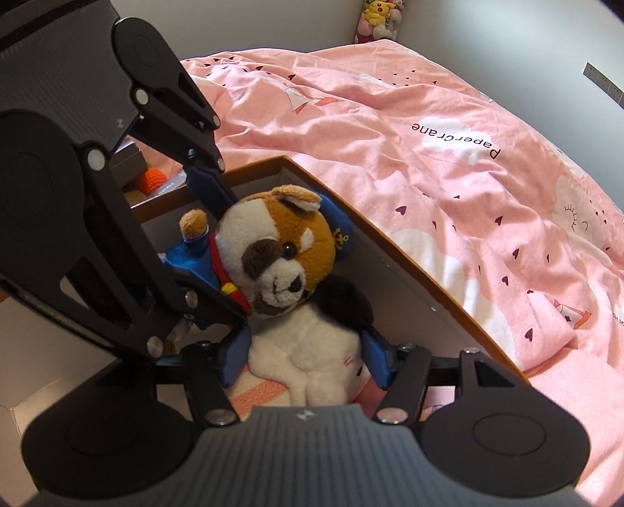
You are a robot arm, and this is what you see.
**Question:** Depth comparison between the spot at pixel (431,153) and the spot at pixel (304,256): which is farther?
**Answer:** spot at pixel (431,153)

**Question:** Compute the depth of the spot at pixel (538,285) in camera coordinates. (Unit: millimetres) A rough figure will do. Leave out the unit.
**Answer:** 288

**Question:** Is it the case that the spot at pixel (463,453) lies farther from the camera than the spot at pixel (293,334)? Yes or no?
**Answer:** no

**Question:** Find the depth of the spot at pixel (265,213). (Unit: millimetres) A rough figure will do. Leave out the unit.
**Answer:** 118

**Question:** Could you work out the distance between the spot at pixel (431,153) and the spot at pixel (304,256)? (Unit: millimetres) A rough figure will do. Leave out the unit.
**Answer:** 413

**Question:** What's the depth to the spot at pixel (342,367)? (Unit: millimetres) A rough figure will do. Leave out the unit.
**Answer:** 117

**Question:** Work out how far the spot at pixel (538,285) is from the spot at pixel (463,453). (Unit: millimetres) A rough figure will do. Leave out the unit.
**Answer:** 362

